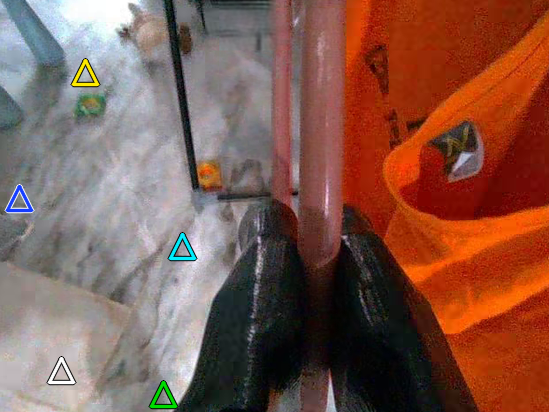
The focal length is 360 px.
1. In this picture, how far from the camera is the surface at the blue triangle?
85.0 cm.
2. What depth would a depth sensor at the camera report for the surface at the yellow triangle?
106.0 cm.
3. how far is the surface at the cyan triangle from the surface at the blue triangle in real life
41.4 cm.
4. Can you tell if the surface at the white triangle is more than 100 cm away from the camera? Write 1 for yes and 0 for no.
0
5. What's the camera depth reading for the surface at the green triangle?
66.8 cm.
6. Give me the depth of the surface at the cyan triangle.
81.1 cm.
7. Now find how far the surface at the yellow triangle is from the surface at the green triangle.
91.8 cm.
